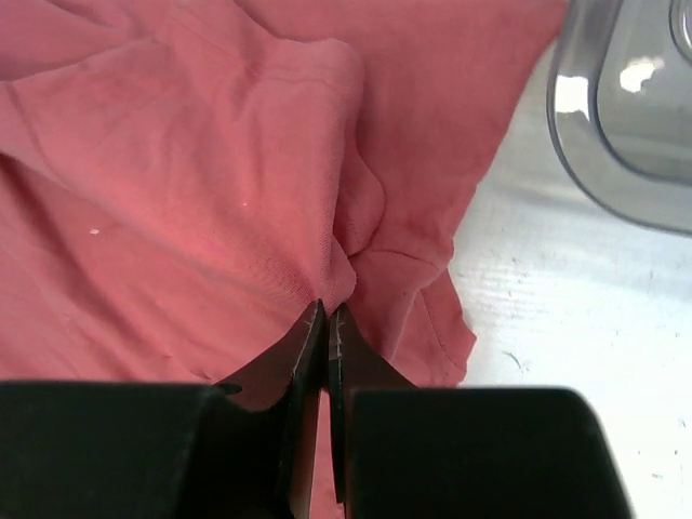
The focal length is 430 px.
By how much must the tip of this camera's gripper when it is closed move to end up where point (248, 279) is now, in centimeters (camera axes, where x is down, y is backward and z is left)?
(-1.1, -4.0, 3.8)

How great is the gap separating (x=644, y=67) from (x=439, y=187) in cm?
10.4

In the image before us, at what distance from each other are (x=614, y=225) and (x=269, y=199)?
0.170 meters

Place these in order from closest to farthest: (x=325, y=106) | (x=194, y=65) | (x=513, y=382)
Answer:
(x=325, y=106) < (x=194, y=65) < (x=513, y=382)

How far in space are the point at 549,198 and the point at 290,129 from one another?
133 mm

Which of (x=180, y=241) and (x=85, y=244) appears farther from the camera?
(x=85, y=244)

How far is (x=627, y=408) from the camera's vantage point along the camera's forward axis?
0.771 feet

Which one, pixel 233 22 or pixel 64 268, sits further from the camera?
pixel 64 268

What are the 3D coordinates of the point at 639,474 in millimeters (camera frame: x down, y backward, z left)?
(122, -244, -171)

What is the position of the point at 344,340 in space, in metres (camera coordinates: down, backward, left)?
(0.019, -0.107, 0.001)

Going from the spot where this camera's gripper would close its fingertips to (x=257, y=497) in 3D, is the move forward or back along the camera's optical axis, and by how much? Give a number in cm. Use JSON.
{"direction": "back", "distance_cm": 9.8}

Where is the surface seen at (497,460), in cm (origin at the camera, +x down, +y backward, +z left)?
(1.4, -3.1, -1.1)

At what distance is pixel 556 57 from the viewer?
19.4 cm

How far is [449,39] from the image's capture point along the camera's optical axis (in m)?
0.197

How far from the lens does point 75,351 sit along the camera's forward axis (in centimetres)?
28.9

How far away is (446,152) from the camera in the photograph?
0.693 ft

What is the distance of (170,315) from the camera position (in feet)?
0.893

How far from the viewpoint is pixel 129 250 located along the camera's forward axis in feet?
0.881

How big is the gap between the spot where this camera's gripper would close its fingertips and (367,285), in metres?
0.063

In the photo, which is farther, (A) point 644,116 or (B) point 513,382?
(B) point 513,382

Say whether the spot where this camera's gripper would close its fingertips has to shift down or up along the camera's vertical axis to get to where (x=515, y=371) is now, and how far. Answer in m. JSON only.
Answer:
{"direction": "down", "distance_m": 0.044}

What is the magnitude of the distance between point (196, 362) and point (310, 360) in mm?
205

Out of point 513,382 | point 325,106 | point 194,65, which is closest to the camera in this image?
point 325,106

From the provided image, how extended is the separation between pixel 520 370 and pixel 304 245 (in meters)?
0.149

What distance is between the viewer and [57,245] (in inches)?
10.70

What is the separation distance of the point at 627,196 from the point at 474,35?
0.108 metres

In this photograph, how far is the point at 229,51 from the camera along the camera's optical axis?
208 millimetres
